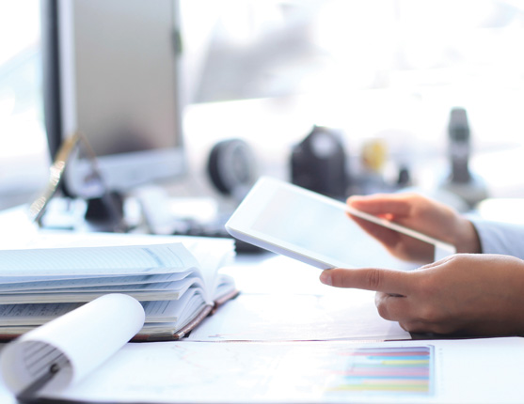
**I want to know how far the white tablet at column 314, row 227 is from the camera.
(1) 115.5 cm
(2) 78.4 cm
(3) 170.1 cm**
(2)

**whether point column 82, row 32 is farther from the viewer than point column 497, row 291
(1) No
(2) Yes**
(2)

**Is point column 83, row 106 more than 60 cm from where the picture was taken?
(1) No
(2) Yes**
(2)

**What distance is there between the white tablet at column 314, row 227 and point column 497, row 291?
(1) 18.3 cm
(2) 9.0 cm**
(1)

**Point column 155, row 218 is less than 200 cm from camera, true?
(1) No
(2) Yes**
(2)

